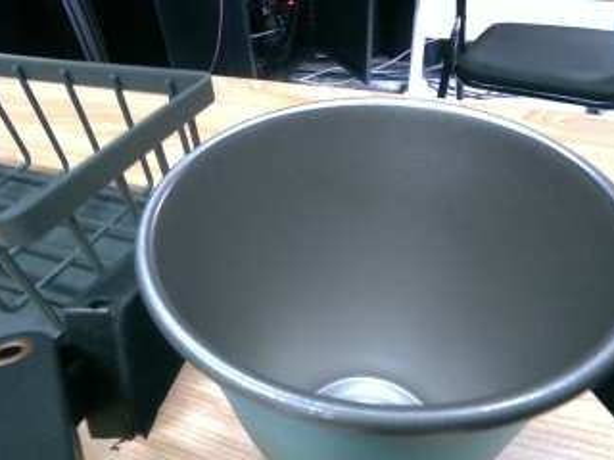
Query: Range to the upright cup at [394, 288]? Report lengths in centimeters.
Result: around 13.1 centimetres
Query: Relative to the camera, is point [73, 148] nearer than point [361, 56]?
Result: yes
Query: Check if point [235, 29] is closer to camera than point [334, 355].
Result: no
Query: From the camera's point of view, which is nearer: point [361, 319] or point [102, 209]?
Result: point [361, 319]
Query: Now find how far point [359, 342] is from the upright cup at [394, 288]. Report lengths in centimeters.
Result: around 2.6 centimetres
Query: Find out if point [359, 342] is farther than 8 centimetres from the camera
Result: yes
